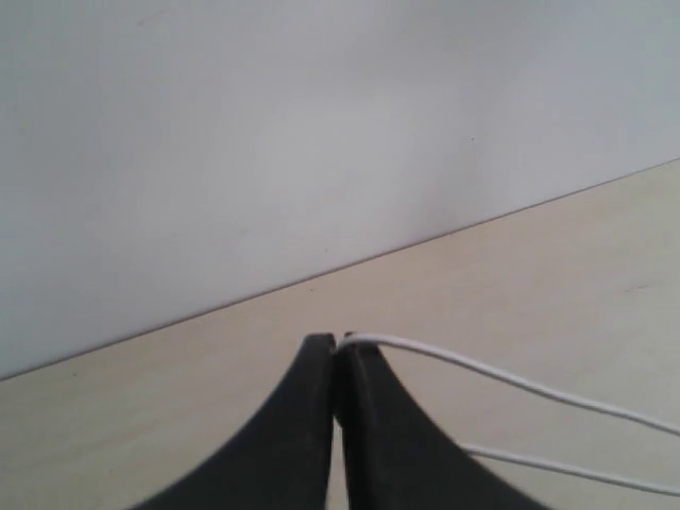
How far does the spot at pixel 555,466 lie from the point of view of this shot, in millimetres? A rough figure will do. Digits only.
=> 492
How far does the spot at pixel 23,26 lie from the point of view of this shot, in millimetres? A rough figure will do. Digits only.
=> 309
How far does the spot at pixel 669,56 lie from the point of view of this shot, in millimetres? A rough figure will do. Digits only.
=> 505
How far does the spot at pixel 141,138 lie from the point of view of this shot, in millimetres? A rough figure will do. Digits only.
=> 391
